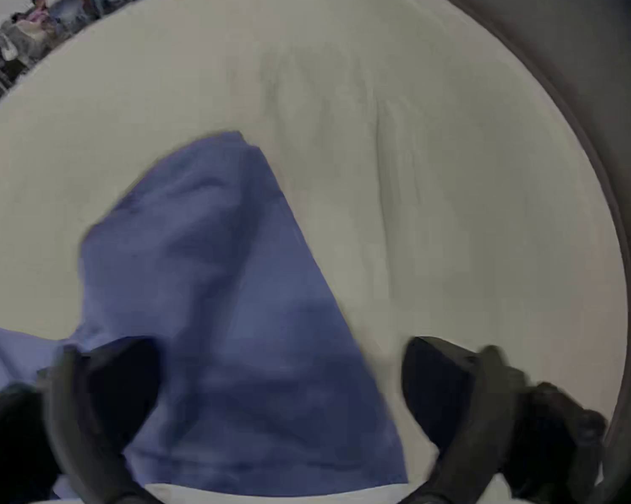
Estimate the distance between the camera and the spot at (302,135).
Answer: 4.4 inches
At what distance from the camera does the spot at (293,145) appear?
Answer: 4.4 inches
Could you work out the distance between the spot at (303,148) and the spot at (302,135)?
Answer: 0.3 inches
